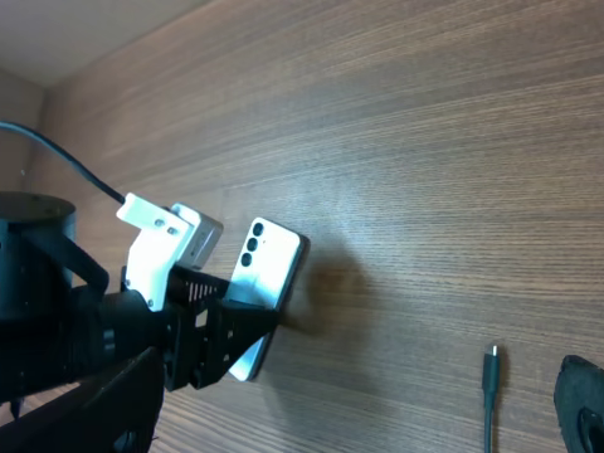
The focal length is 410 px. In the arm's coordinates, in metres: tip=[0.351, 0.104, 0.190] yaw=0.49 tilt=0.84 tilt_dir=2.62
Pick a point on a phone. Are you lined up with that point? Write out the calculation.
Phone: at (272, 263)
Where the gripper would land if lowered vertically: (518, 348)
Gap right in the picture ≈ -0.209 m
Gap up in the picture ≈ 0.069 m
Picture right, in the arm's axes = (cos(yaw), sin(yaw)) = (cos(0.49), sin(0.49)) = (0.882, 0.471)
Picture up, in the arm's axes = (-sin(yaw), cos(yaw)) = (-0.471, 0.882)
Move = gap right · picture right + gap up · picture up = -0.209 · (0.882, 0.471) + 0.069 · (-0.471, 0.882) = (-0.217, -0.038) m
Target = tip + move = (0.351, 0.104) + (-0.217, -0.038) = (0.134, 0.066) m
Distance to move = √((-0.217)² + (-0.038)²) = 0.220 m
Lined up (within 0.02 m)? 0.220 ≥ 0.02, so no
